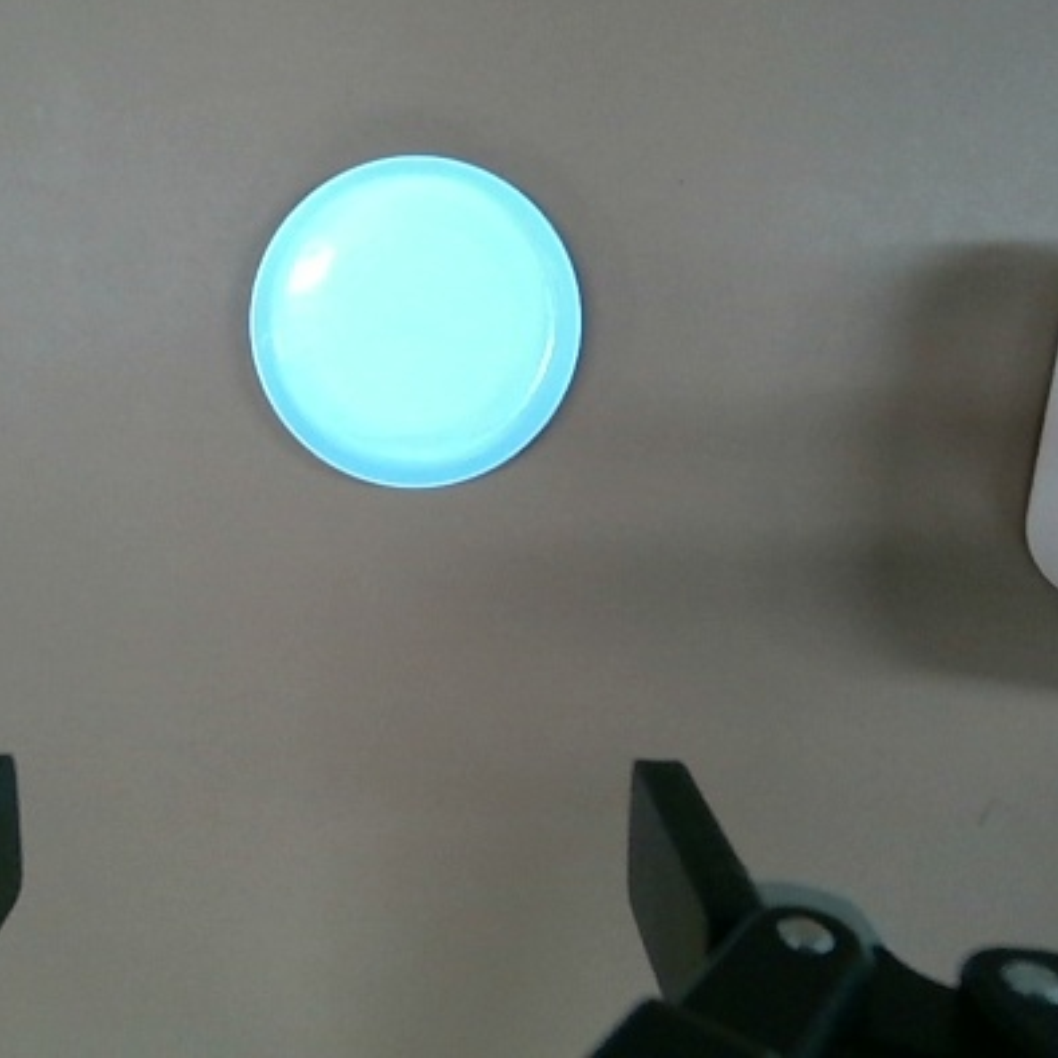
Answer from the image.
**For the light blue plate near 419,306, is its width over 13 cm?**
Yep

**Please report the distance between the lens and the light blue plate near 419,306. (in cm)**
59.3

